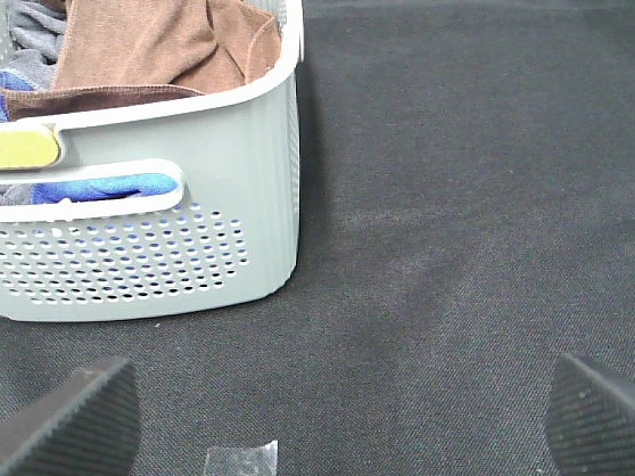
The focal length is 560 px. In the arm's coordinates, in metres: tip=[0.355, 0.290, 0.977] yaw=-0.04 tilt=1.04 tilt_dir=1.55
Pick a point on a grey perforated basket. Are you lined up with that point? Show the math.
Grey perforated basket: at (154, 252)
Going straight down, the gripper lands: below the picture
Offset right in the picture ≈ -0.120 m
Offset up in the picture ≈ 0.167 m
Picture right, in the arm's axes = (cos(yaw), sin(yaw)) = (cos(-0.04), sin(-0.04)) = (0.999, -0.040)
Picture up, in the arm's axes = (-sin(yaw), cos(yaw)) = (0.040, 0.999)
Move = offset right · picture right + offset up · picture up = -0.120 · (0.999, -0.040) + 0.167 · (0.040, 0.999) = (-0.113, 0.172) m
Target = tip + move = (0.355, 0.290) + (-0.113, 0.172) = (0.242, 0.462) m
Distance to move = √((-0.113)² + 0.172²) = 0.206 m
Lined up (within 0.02 m)? 0.206 ≥ 0.02, so no
